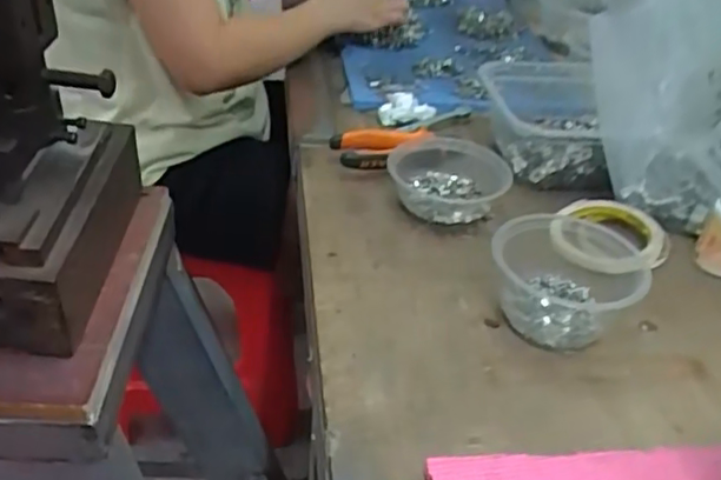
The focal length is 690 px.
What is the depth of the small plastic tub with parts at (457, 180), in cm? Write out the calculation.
Opposite edges: (389, 174), (513, 174)
Real span ≈ 12.1 cm
Span in the image = 513 − 389 = 124 px
Distance from the camera = focal length × real span ÷ span in the image = 690 × 12.1 ÷ 124 = 67.3 cm
